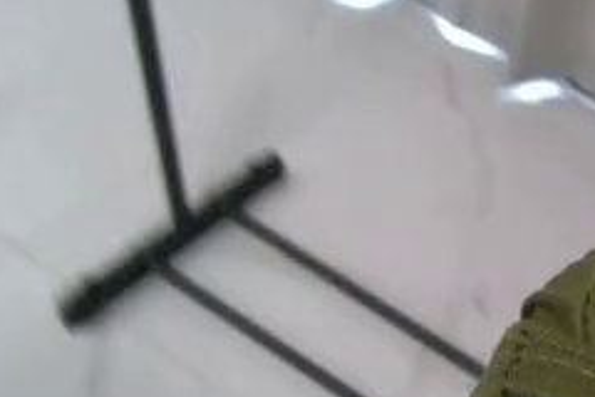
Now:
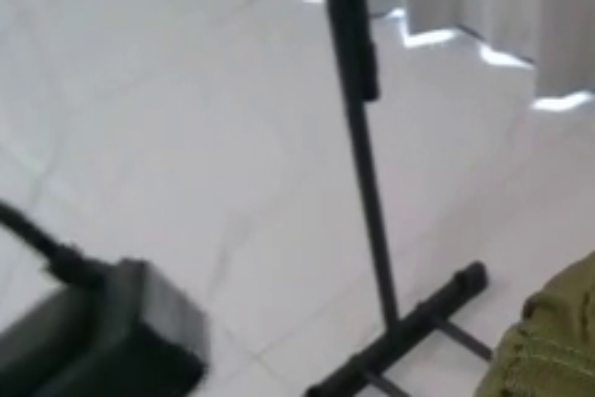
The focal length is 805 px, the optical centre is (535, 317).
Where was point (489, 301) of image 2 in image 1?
[291, 193]
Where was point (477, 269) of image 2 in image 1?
[271, 156]
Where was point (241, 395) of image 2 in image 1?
[1, 286]
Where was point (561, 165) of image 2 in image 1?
[362, 58]
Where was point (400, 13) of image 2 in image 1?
out of view
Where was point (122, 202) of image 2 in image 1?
out of view
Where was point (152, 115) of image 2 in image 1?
out of view
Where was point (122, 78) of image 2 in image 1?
out of view
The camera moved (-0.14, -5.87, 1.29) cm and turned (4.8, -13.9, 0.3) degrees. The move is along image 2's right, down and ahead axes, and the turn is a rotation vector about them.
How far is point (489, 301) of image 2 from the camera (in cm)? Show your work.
Match in image 1: (291, 193)
Lens distortion: small
Without the rotation = (291, 193) rotated by (-4.8, 13.9, -0.3) degrees = (494, 266)
Parallax in y = 266 − 301 = -35 px
Pixels from centre = 266 − 317 = -51 px
Depth = (focal length × move down − pixels from centre × move ahead) / parallax = (805 × (-5.87) − (-51) × 1.29) / (-35) = (-4725.35 − (-65.79)) / (-35) = -4659.56 / (-35) = 133.1 cm
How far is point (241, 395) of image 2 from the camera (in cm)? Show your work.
Match in image 1: (1, 286)
Lens distortion: too large to triangulate
Depth by eye ≈ 119.5 cm
